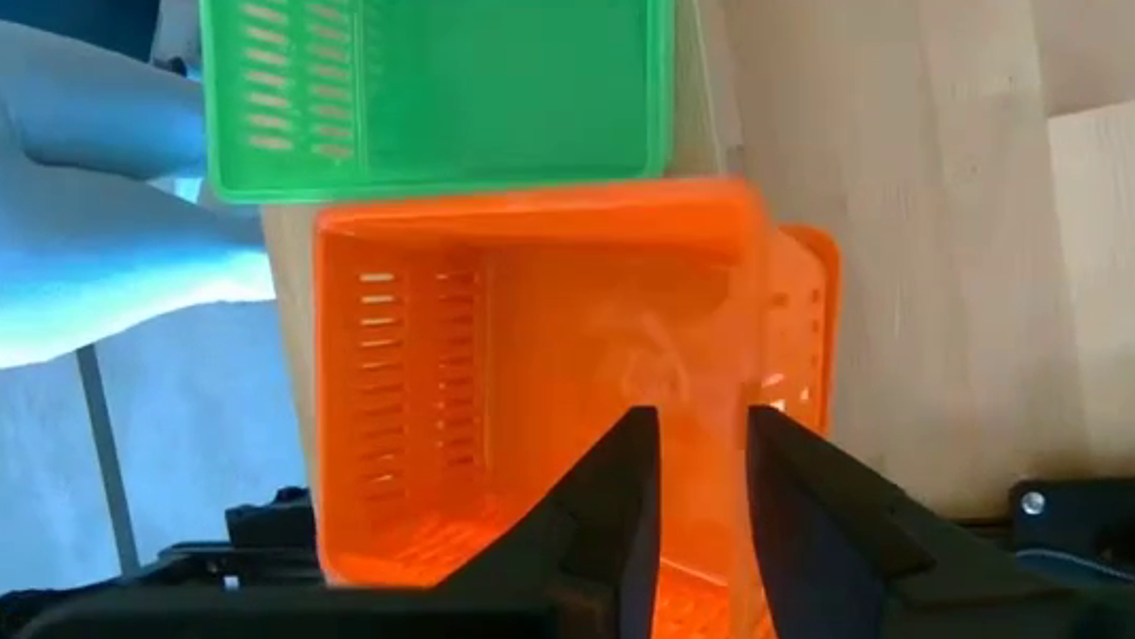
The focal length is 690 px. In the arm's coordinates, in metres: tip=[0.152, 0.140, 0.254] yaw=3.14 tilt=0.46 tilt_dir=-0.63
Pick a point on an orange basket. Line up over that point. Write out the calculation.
Orange basket: at (527, 313)
Where the gripper would land: (847, 309)
Offset right in the picture: about -0.098 m
Offset up in the picture: about 0.008 m
Picture right, in the arm's axes = (cos(yaw), sin(yaw)) = (cos(3.14), sin(3.14)) = (-1.000, 0.002)
Picture up, in the arm's axes = (-sin(yaw), cos(yaw)) = (-0.002, -1.000)
Move = offset right * picture right + offset up * picture up = -0.098 * (-1.000, 0.002) + 0.008 * (-0.002, -1.000) = (0.098, -0.008) m
New position = tip + move = (0.152, 0.140) + (0.098, -0.008) = (0.250, 0.132) m
Length of the move = sqrt(0.098^2 + (-0.008)^2) = 0.098 m
Lined up to begin with (within 0.02 m)? 0.098 >= 0.02, so no
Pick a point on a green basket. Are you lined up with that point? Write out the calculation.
Green basket: at (433, 66)
Where the gripper would land: (847, 309)
Offset right in the picture: about -0.146 m
Offset up in the picture: about 0.102 m
Picture right, in the arm's axes = (cos(yaw), sin(yaw)) = (cos(3.14), sin(3.14)) = (-1.000, 0.002)
Picture up, in the arm's axes = (-sin(yaw), cos(yaw)) = (-0.002, -1.000)
Move = offset right * picture right + offset up * picture up = -0.146 * (-1.000, 0.002) + 0.102 * (-0.002, -1.000) = (0.146, -0.102) m
New position = tip + move = (0.152, 0.140) + (0.146, -0.102) = (0.298, 0.038) m
Length of the move = sqrt(0.146^2 + (-0.102)^2) = 0.178 m
Lined up (within 0.02 m)? 0.178 >= 0.02, so no
